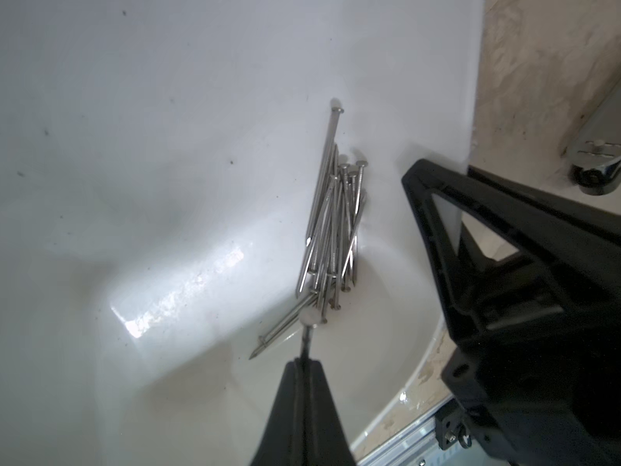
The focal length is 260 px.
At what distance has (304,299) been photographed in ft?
0.567

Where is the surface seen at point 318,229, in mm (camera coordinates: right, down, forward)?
(5, -2, 161)

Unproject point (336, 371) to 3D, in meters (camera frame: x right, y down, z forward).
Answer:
(0.015, 0.075, 0.153)

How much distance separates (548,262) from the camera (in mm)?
96

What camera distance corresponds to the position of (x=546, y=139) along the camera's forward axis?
22.9 centimetres

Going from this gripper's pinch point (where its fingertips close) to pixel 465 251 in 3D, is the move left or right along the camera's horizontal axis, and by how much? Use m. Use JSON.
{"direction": "right", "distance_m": 0.077}

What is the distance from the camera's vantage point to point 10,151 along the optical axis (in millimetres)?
97

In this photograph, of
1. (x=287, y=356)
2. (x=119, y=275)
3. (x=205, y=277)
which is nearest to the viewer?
(x=119, y=275)

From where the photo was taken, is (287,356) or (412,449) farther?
(412,449)

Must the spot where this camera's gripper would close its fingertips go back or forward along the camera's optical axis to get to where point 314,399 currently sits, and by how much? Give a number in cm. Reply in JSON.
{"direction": "back", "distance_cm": 2.1}

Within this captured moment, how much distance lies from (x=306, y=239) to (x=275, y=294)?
39 millimetres

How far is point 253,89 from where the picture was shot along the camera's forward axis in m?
0.122

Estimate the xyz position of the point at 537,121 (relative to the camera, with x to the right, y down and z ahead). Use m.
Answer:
(0.190, -0.088, 0.217)

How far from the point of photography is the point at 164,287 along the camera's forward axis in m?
0.135

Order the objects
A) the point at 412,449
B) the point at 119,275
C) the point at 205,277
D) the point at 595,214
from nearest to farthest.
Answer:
the point at 595,214 → the point at 119,275 → the point at 205,277 → the point at 412,449

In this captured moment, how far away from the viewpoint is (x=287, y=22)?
0.118 meters

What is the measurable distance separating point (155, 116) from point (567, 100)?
31.6cm

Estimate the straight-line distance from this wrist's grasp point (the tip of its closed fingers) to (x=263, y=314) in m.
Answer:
0.078

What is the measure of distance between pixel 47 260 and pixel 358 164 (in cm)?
15.4

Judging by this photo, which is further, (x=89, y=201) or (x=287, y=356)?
(x=287, y=356)

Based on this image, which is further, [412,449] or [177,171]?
[412,449]

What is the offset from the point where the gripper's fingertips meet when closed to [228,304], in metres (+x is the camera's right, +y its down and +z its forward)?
(-0.049, -0.009, 0.059)

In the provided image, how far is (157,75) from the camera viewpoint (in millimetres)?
107

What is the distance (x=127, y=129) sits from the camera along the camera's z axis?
0.357 feet

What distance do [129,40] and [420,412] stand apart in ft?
1.262

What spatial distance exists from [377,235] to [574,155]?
0.754ft

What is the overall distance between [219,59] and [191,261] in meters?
0.092
